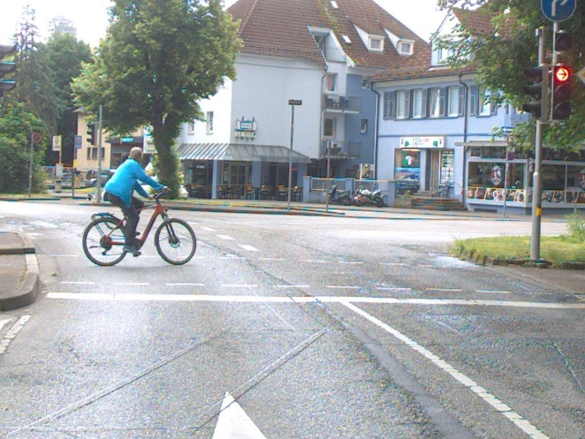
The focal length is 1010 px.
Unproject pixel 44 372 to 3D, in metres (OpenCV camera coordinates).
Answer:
(-1.85, 1.08, 7.68)

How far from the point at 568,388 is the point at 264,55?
57516mm

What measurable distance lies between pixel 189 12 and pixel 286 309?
30999mm

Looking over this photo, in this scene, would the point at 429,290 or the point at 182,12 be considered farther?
the point at 182,12

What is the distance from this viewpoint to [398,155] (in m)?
61.2

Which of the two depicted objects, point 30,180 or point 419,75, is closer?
point 30,180

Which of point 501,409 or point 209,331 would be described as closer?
point 501,409

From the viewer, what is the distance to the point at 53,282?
43.3 feet

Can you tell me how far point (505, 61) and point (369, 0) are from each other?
173 ft

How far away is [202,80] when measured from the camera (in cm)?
4544

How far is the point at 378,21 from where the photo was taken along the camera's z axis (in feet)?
239

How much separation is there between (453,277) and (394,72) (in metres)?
46.8

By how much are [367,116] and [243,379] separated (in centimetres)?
6224

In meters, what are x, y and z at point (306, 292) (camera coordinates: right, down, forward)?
(0.19, 0.88, 12.91)

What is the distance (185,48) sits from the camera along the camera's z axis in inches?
1740

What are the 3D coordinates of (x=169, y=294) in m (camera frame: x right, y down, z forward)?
(-1.48, 0.86, 12.41)

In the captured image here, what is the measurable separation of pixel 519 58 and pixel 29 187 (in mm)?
34542

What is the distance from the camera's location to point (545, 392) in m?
7.37

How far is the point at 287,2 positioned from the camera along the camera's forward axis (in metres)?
69.5

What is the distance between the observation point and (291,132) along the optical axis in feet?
215

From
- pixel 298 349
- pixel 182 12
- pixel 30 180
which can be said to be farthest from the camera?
pixel 30 180

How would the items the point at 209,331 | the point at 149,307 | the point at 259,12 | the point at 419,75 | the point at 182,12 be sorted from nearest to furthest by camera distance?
the point at 209,331, the point at 149,307, the point at 182,12, the point at 419,75, the point at 259,12

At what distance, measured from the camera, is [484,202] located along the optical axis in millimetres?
54041
